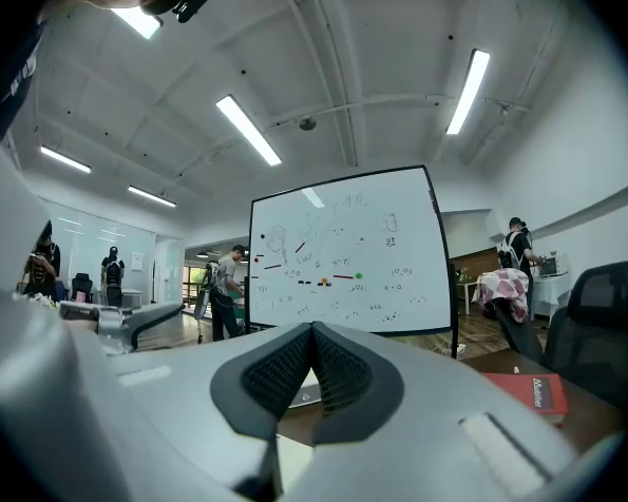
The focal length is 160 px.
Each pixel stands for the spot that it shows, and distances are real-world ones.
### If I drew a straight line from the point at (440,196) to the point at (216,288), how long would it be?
422 centimetres.

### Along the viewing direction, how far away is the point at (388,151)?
284 centimetres.

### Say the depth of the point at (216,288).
204 centimetres.

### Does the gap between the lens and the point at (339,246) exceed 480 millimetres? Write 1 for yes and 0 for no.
1

